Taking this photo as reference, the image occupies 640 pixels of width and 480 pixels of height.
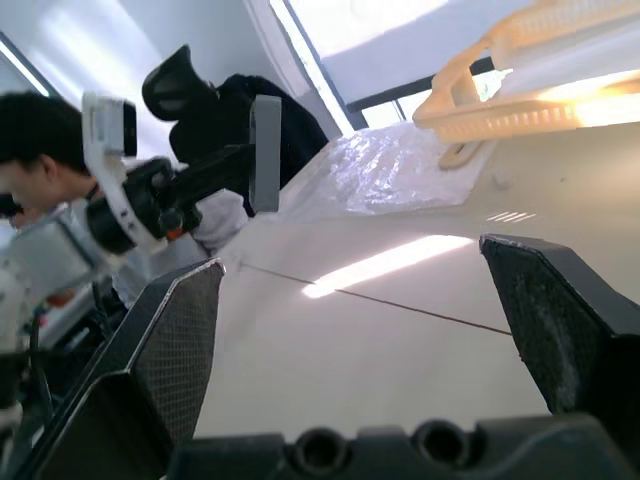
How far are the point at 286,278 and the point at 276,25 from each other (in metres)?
0.775

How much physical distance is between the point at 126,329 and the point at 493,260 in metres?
0.085

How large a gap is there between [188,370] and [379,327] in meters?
0.296

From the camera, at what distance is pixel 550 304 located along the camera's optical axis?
2.86 inches

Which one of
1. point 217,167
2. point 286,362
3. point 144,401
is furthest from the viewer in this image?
point 286,362

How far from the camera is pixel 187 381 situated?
0.075 m

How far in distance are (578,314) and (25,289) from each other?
34.8 centimetres

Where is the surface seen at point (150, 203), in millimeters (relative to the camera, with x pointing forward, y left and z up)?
(268, 118, 24)

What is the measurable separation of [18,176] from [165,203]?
0.655 meters

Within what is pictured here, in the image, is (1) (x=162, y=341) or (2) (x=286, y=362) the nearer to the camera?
(1) (x=162, y=341)

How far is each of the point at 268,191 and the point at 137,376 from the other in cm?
21.6

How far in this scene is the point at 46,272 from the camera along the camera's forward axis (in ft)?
0.950

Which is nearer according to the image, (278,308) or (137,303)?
(137,303)

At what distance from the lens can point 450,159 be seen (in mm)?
485

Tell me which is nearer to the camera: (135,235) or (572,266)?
(572,266)

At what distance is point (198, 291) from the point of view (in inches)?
3.49

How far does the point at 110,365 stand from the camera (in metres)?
0.061

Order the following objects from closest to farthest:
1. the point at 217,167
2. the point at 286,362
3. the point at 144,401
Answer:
1. the point at 144,401
2. the point at 217,167
3. the point at 286,362

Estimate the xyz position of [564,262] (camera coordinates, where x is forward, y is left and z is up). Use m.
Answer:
(0.073, -0.046, -0.005)

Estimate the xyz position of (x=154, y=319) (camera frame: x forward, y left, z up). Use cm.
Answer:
(6.8, 2.9, -1.4)

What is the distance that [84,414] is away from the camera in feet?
0.189

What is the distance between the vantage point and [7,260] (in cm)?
28.5

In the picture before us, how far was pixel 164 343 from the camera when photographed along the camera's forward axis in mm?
69
